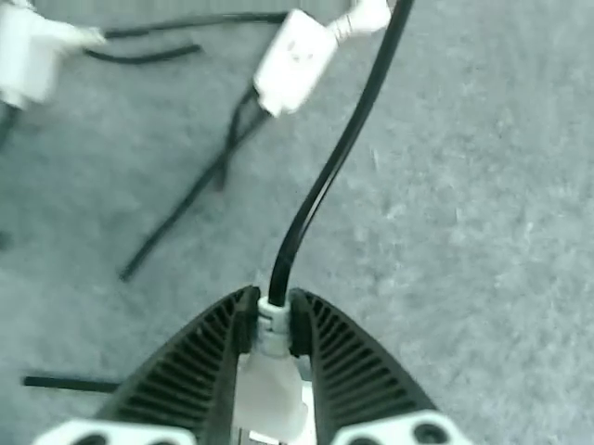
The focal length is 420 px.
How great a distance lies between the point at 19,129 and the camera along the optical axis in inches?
11.03

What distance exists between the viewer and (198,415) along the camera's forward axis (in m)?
0.079

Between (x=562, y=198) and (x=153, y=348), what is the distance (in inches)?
9.64

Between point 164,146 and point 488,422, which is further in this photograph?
point 164,146

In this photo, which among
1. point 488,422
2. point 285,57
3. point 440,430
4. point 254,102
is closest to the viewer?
point 440,430

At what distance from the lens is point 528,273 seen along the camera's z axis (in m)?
0.227

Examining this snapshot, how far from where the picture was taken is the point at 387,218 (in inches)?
9.49

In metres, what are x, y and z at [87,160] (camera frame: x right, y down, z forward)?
(-0.140, -0.040, 0.269)

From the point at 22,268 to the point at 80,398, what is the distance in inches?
3.47

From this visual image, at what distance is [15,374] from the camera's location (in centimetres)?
24.7

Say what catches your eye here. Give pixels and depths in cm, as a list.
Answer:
- white outlet socket (294, 57): 23.8 cm
- white two-prong plug (268, 371): 12.0 cm

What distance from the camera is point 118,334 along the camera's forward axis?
245mm

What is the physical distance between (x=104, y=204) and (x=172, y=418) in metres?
0.215

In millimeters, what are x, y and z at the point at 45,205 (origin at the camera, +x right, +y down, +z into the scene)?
(-165, -11, 267)

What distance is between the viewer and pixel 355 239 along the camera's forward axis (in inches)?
9.48

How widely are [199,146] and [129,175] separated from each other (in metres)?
0.048

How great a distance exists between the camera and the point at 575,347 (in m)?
0.217

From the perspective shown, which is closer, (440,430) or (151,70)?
(440,430)
